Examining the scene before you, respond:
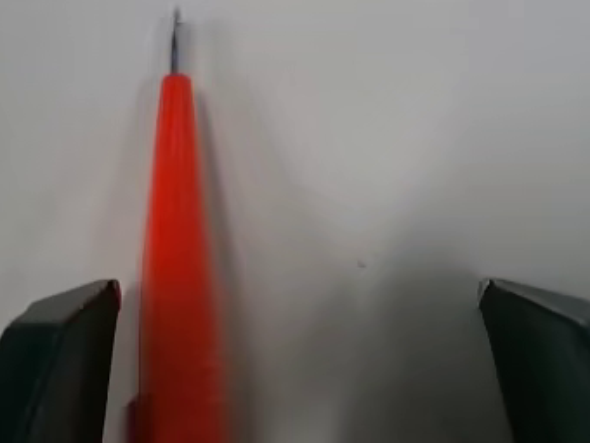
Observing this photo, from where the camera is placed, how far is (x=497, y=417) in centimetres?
9.3

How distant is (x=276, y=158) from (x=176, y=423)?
0.153ft

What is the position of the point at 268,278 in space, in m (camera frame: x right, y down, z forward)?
(-0.004, 0.009, 0.103)

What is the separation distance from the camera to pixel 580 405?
0.074 metres

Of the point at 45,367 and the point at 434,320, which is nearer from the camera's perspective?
the point at 45,367

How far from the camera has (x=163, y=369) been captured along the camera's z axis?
9.0 cm

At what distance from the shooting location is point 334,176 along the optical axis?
0.364 feet

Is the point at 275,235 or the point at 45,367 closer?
the point at 45,367

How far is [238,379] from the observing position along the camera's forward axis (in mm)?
96

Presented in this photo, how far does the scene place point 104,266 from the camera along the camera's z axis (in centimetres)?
10.4

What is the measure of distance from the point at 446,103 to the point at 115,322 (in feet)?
0.209

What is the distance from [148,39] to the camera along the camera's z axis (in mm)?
128

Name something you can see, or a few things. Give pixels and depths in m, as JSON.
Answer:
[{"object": "small orange screwdriver", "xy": [176, 374], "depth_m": 0.090}]

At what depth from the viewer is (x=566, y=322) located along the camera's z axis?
78mm

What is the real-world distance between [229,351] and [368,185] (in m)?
0.034

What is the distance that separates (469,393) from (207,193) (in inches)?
1.96

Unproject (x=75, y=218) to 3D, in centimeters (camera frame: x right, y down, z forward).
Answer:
(-3.5, -0.1, 10.9)

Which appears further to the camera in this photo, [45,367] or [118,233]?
[118,233]
